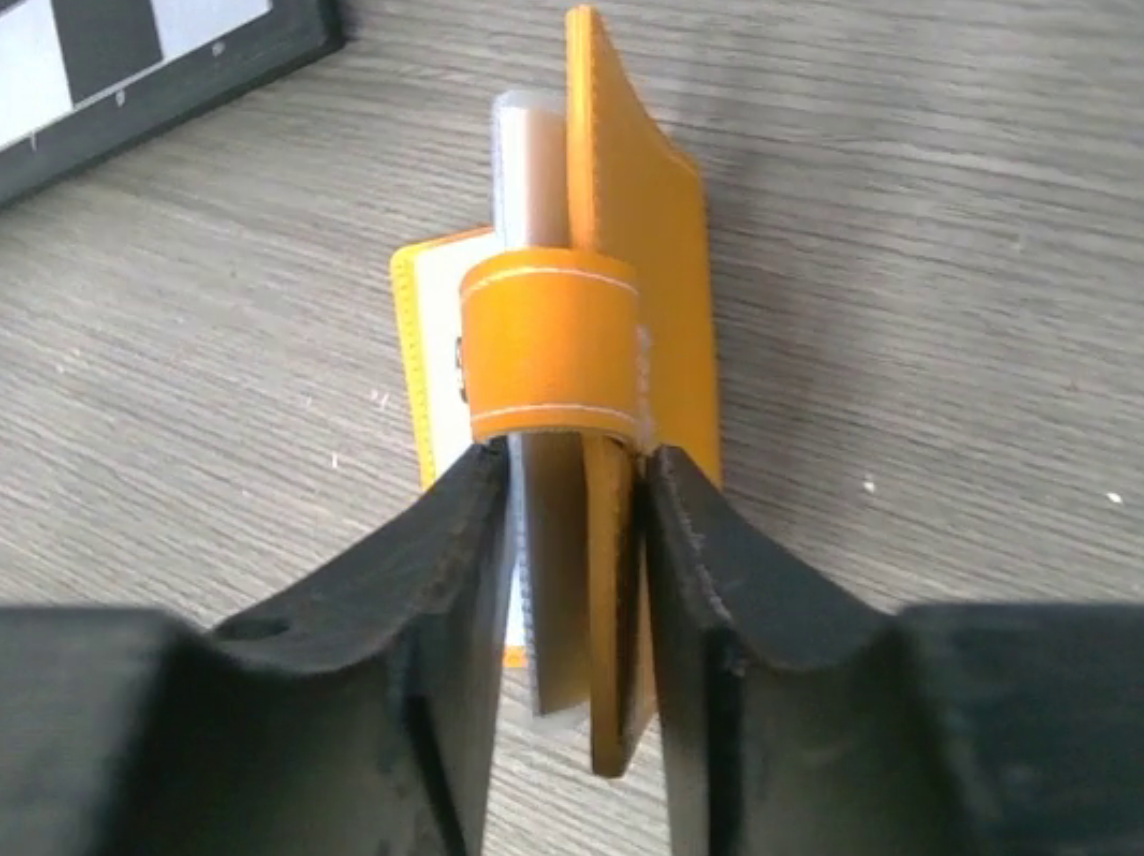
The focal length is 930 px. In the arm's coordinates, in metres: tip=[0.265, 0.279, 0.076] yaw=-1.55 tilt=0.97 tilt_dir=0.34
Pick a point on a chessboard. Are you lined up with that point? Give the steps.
Chessboard: pixel (138, 3)
Going straight down, the gripper lands at: (576, 465)
Gap right in the picture ≈ -0.144 m
Gap up in the picture ≈ 0.111 m
Picture right, in the arm's axes = (cos(yaw), sin(yaw)) = (cos(-1.55), sin(-1.55)) = (0.021, -1.000)
Picture up, in the arm's axes = (-sin(yaw), cos(yaw)) = (1.000, 0.021)
Move = gap right * picture right + gap up * picture up = -0.144 * (0.021, -1.000) + 0.111 * (1.000, 0.021) = (0.108, 0.146) m
New position = tip + move = (0.265, 0.279) + (0.108, 0.146) = (0.373, 0.425) m
Length of the move = sqrt(0.108^2 + 0.146^2) = 0.182 m
Lined up (within 0.02 m)? 0.182 >= 0.02, so no
